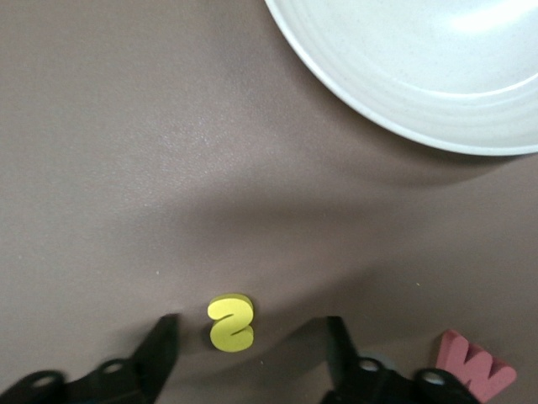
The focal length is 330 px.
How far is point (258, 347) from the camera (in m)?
0.152
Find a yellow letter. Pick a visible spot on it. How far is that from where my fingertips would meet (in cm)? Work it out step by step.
Where the fingertips would meet: at (251, 329), depth ~ 16.4 cm
Yellow letter: at (232, 310), depth ~ 14.3 cm
Ahead = object depth - fingertip depth = 14.3 - 16.4 = -2.1 cm
Right of the fingertips ~ -0.7 cm
Down from the fingertips ~ -1.6 cm
Straight-line distance = sqrt(ahead**2 + right**2 + down**2) = sqrt((-2.1)**2 + (-0.7)**2 + (-1.6)**2) = 2.7 cm
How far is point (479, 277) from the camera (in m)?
0.154
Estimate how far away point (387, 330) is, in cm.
15.4
